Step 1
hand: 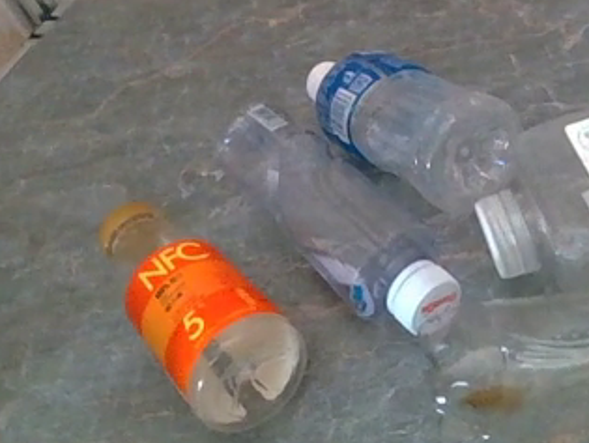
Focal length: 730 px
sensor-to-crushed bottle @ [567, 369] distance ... 296 mm.
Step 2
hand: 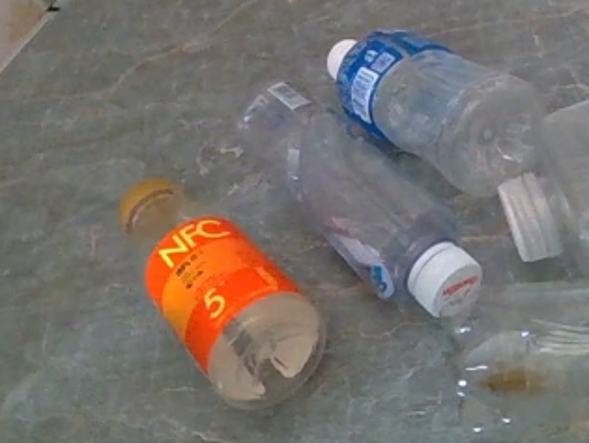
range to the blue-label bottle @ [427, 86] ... 367 mm.
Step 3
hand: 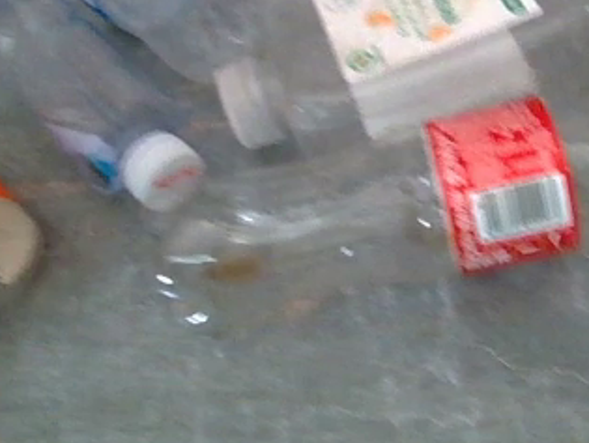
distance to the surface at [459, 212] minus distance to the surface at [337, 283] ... -58 mm.
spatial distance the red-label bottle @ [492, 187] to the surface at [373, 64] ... 79 mm.
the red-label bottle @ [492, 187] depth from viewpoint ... 254 mm.
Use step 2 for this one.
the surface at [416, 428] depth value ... 337 mm.
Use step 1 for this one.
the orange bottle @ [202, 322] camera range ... 340 mm.
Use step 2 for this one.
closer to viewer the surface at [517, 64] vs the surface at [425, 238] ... The surface at [425, 238].
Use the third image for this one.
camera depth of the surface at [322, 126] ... 300 mm.
